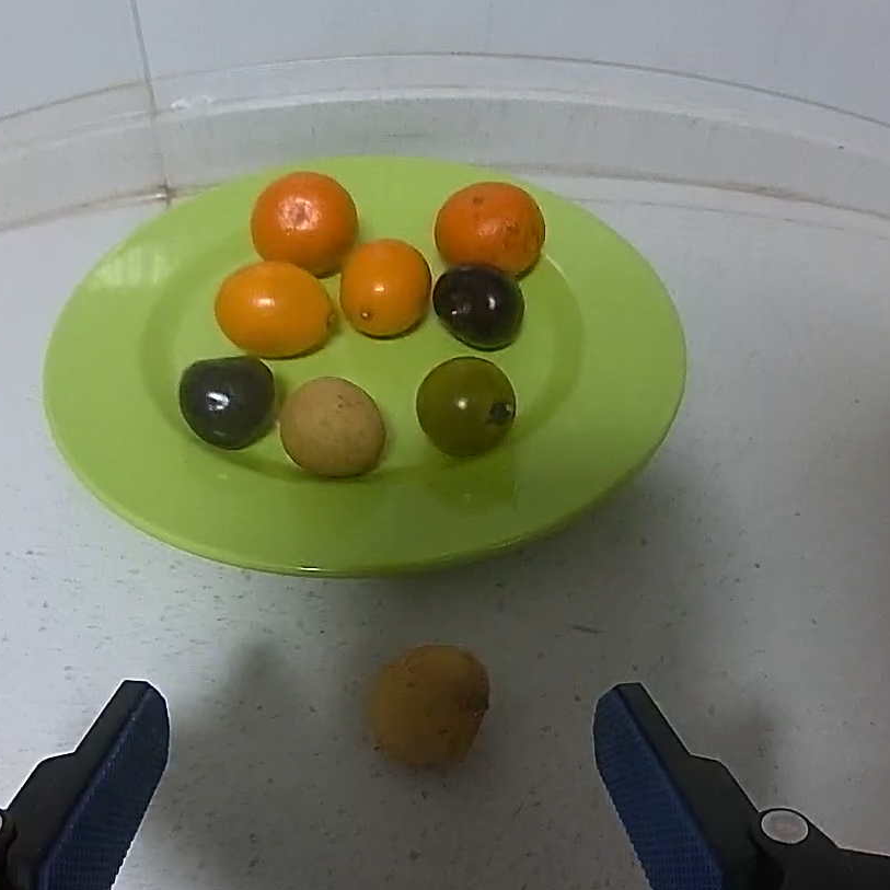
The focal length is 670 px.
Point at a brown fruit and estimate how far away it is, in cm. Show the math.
Position in the image: (428, 697)
Opposite edges: (429, 645), (429, 766)
Apparent size = 766 - 645 = 121 px
True size ~ 2.6 cm
Distance = focal length * true size / apparent size = 670 * 2.6 / 121 = 14.4 cm
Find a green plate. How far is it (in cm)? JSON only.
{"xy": [598, 361], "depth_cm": 20.8}
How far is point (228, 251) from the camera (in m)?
0.255
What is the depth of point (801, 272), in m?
0.270
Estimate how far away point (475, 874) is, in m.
0.132
